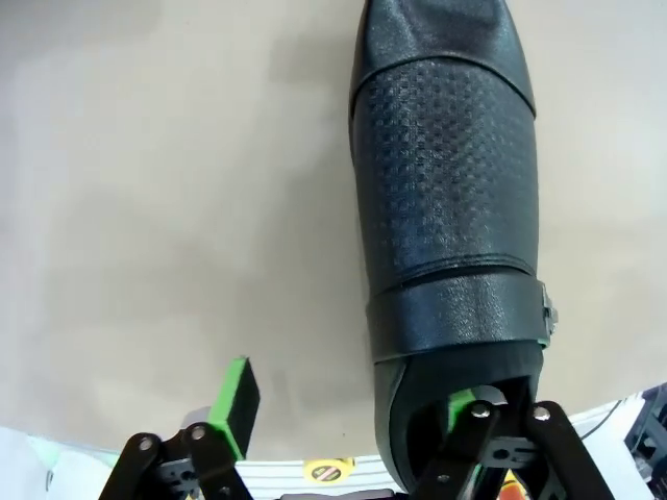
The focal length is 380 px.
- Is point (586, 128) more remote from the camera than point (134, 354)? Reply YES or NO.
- NO
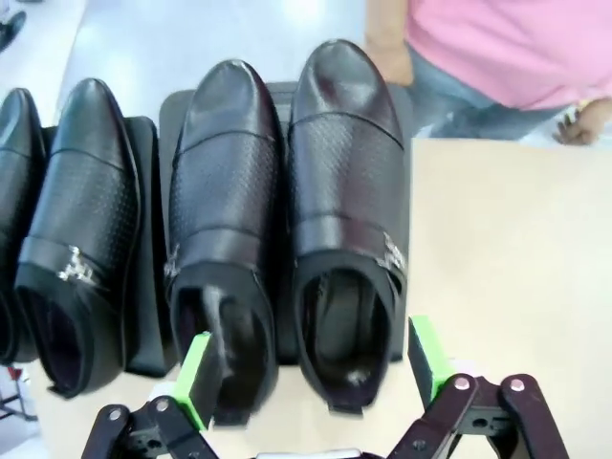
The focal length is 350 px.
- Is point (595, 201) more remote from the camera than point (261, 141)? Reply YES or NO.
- YES
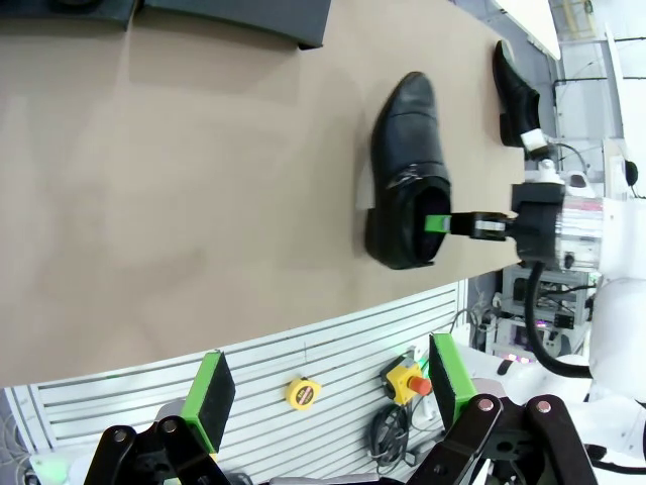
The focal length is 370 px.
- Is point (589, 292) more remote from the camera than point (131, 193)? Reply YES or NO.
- YES
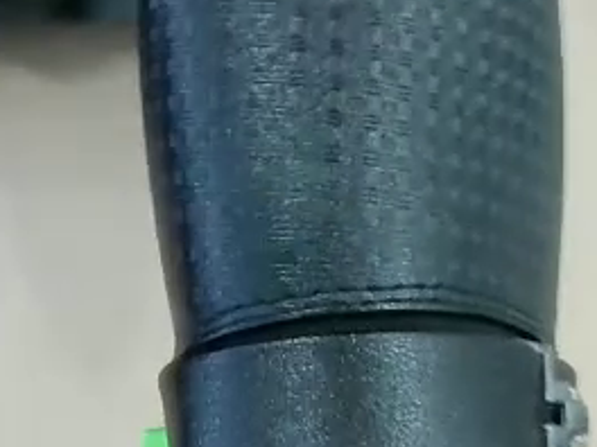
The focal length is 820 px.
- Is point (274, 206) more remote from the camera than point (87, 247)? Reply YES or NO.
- NO
